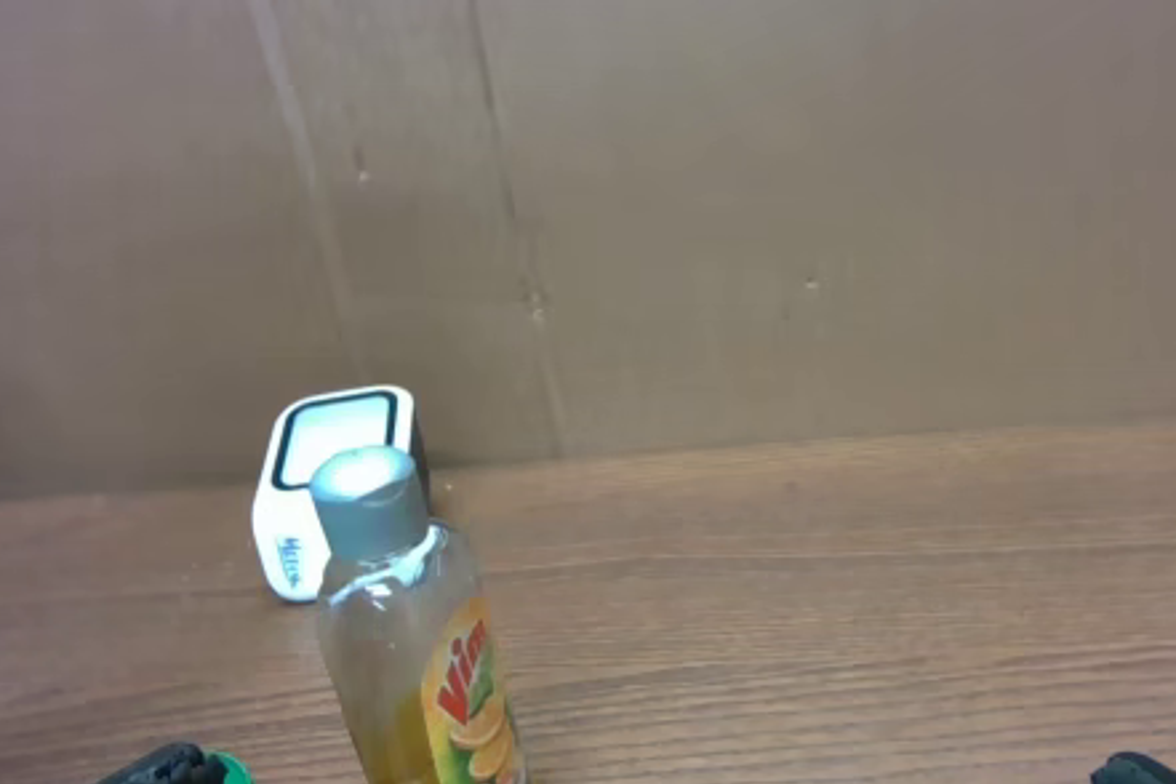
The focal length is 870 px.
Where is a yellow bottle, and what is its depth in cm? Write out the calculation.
Location: (406, 641)
Opposite edges: (340, 703), (493, 659)
Apparent size = sqrt((493 - 340)^2 + (703 - 659)^2) = 159 px
Physical size ≈ 5.0 cm
Distance from the camera = focal length * physical size / apparent size = 870 * 5.0 / 159 = 27.4 cm
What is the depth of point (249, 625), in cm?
49.4
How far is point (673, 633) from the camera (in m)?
0.44
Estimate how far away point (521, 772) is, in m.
0.30
